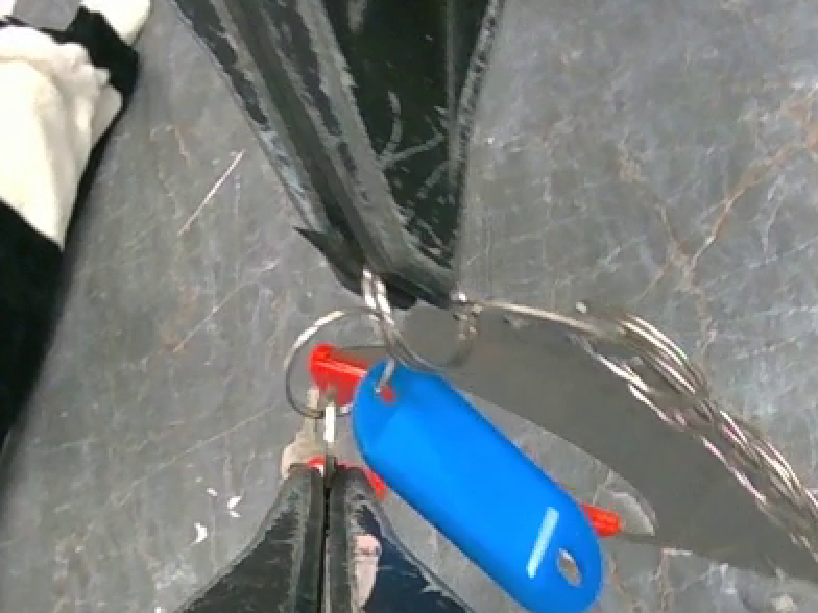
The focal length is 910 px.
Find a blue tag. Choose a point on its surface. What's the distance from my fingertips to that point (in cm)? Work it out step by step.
Where the fingertips would meet: pixel (328, 489), depth ≈ 14.9 cm
Blue tag: pixel (451, 466), depth ≈ 13.2 cm
Forward = object depth - fingertip depth = 13.2 - 14.9 = -1.7 cm
Right of the fingertips ≈ 1.8 cm
Down from the fingertips ≈ -0.5 cm
Distance = √(forward² + right² + down²) = √((-1.7)² + 1.8² + (-0.5)²) = 2.5 cm
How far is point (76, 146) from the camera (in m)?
0.634
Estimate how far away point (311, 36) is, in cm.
11.4
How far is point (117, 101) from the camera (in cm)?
67.2
